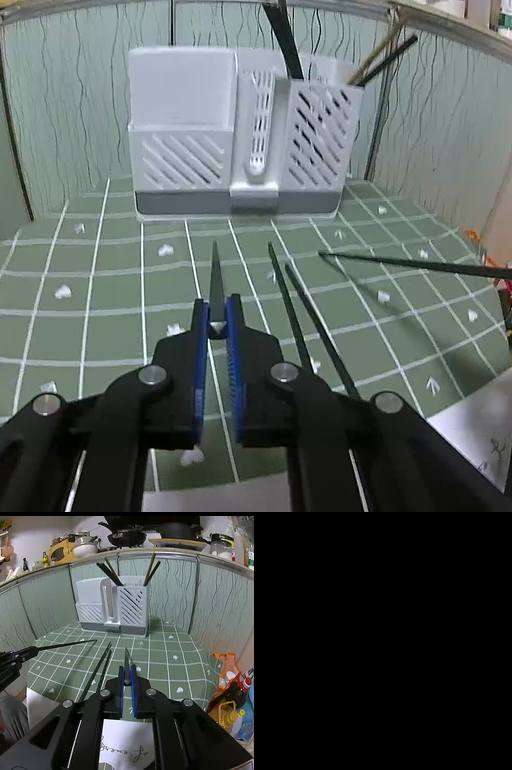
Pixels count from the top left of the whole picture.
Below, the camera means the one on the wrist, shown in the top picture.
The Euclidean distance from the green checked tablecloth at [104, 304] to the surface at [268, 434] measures 9.2 in.
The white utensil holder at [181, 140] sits 12.0 in from the camera.
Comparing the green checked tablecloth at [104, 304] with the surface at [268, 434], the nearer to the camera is the surface at [268, 434].
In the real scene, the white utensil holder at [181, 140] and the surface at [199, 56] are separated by 3.3 in, point to point.
